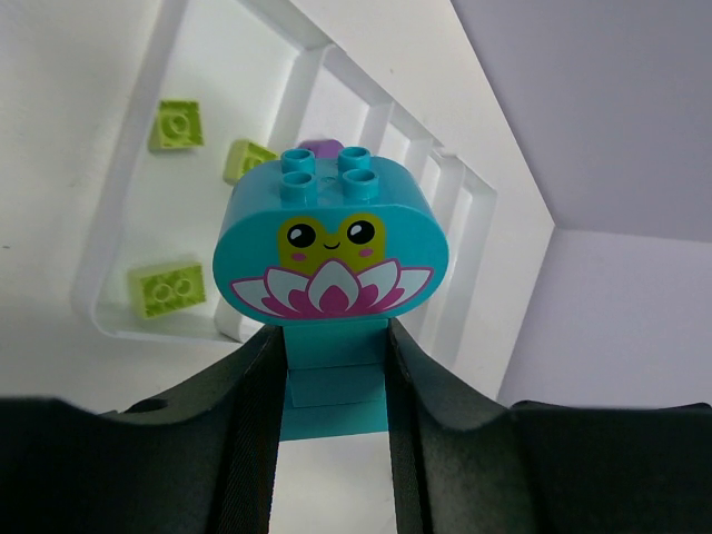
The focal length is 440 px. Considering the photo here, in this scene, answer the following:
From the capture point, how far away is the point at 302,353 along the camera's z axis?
0.456 ft

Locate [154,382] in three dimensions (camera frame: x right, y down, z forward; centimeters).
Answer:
(-15.7, 8.8, 33.8)

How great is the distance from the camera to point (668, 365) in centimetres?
75.3

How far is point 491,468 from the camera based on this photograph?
4.8 cm

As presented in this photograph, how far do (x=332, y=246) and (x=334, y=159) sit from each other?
32mm

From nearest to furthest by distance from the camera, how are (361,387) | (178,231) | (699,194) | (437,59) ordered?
(361,387) < (178,231) < (437,59) < (699,194)

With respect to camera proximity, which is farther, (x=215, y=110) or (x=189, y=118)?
(x=215, y=110)

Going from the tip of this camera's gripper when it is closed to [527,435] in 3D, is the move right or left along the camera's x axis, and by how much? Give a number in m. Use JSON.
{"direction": "right", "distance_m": 0.021}

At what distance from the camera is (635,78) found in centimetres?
53.6

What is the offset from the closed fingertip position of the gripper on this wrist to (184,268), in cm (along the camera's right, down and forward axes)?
(-11.8, -1.8, 16.7)

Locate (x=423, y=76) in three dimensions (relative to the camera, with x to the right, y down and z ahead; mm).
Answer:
(83, -232, 520)

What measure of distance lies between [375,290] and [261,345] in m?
0.034

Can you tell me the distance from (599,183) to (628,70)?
266mm

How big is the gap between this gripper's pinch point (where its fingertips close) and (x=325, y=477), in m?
0.428

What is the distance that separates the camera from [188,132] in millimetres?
305

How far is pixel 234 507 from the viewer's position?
0.247 feet

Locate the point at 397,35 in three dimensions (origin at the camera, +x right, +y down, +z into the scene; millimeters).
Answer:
(47, -258, 475)

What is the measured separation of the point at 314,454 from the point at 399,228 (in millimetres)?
440

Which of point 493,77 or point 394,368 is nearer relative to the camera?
point 394,368

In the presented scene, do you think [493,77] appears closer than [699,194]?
Yes

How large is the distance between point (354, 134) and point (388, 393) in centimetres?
36.8

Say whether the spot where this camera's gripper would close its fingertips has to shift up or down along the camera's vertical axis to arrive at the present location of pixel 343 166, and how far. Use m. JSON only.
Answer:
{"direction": "up", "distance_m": 0.047}

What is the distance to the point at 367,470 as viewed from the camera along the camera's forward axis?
0.572 meters

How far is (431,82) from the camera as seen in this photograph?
0.533 m

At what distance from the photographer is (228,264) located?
4.38 inches

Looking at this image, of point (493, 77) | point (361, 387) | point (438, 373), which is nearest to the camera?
point (438, 373)

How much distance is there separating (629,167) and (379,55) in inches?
18.77
